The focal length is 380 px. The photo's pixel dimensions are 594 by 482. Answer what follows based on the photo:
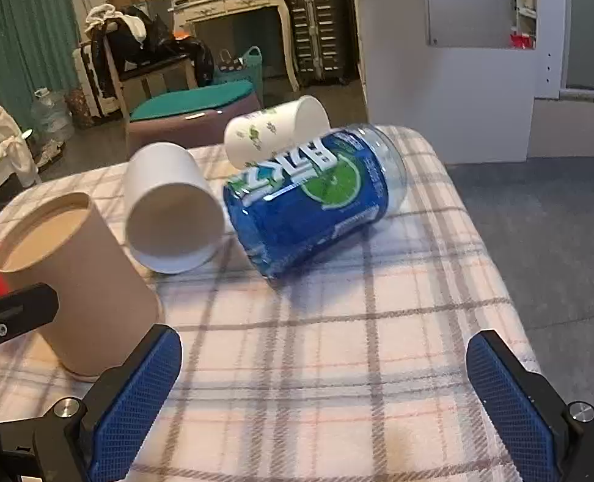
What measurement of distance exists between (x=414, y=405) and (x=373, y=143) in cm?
15.8

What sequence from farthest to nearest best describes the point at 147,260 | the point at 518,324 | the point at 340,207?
the point at 147,260 > the point at 340,207 > the point at 518,324

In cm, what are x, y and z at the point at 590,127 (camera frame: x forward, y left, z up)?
(111.6, -115.9, 44.2)

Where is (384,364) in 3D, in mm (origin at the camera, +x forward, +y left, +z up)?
(182, -44, -63)

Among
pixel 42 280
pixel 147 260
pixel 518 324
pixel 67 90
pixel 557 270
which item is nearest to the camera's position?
pixel 42 280

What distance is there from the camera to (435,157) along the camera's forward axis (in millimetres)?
330

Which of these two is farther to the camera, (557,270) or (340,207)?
(557,270)

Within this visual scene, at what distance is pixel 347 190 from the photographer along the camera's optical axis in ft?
0.74

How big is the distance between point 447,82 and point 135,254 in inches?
45.56

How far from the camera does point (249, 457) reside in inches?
6.05

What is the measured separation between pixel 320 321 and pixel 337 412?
58 millimetres

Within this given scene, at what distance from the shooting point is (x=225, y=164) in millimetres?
390

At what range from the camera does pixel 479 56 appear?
1009 mm

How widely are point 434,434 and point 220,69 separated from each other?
2.03 meters

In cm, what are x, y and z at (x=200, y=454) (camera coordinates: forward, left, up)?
(15.7, 4.8, -10.3)

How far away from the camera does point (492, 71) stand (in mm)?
1033

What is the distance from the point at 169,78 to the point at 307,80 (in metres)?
1.00

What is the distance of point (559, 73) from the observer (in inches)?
40.18

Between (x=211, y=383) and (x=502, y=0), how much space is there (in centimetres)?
149.6

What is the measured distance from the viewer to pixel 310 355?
0.19 metres

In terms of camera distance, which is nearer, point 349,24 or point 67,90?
point 349,24

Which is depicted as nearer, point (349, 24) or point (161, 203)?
point (161, 203)

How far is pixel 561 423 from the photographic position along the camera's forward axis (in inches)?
2.30
